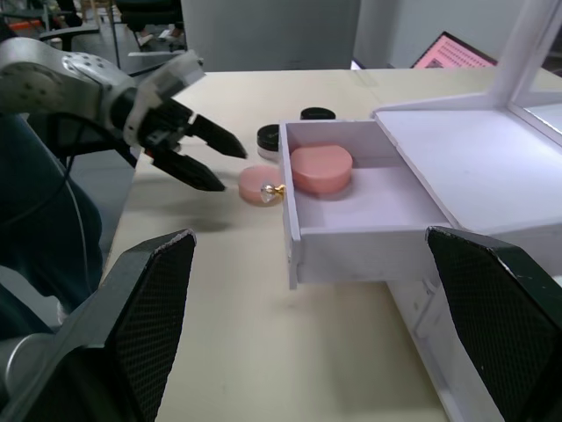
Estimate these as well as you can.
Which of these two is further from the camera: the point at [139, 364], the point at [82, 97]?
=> point at [82, 97]
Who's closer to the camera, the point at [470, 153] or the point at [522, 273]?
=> point at [522, 273]
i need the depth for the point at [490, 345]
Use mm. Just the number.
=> 74
